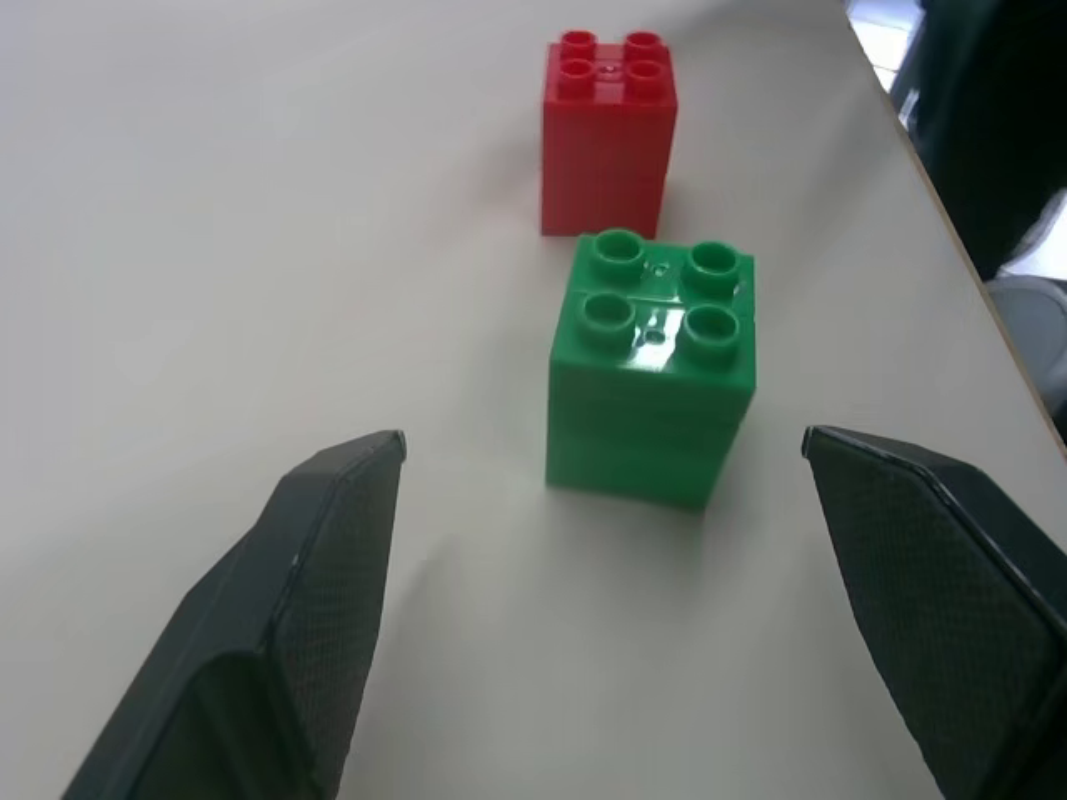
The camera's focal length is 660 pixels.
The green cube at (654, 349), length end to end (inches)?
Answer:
1.8 in
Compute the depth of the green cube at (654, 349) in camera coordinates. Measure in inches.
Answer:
4.0 in
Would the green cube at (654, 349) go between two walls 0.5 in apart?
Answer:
No
